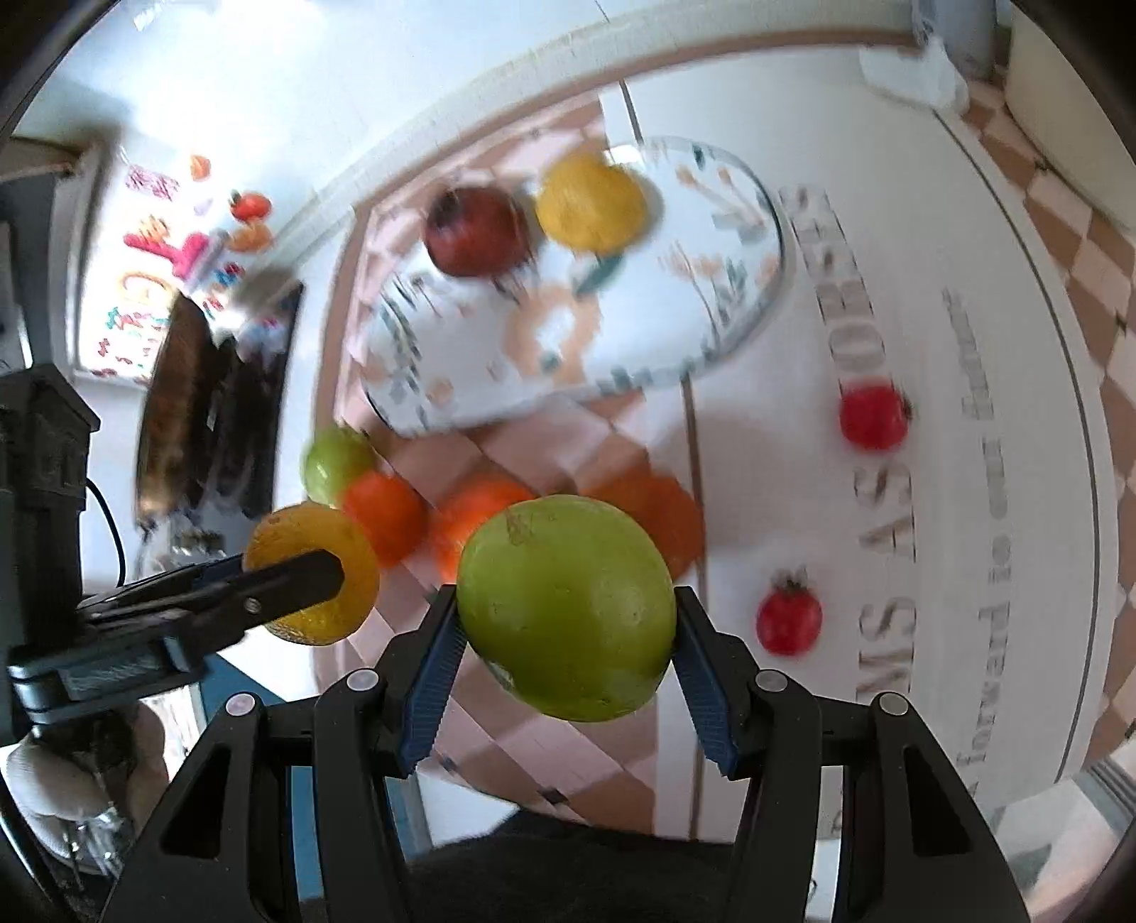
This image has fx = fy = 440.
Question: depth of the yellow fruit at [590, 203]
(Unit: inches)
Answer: 7.1 inches

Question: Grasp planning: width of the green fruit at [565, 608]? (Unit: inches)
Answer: 2.0 inches

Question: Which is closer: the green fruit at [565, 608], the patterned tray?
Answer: the green fruit

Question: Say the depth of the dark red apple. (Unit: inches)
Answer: 8.2 inches

